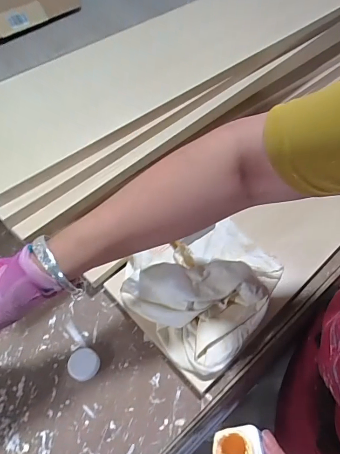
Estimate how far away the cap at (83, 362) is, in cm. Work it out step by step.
Edge pixels: (83, 347), (83, 382)
Real size ≈ 4.3 cm
Size in the image = 382 - 347 = 35 px
Focal length ≈ 340 px
Depth = focal length · real size / size in the image = 340 · 4.3 / 35 = 41.8 cm
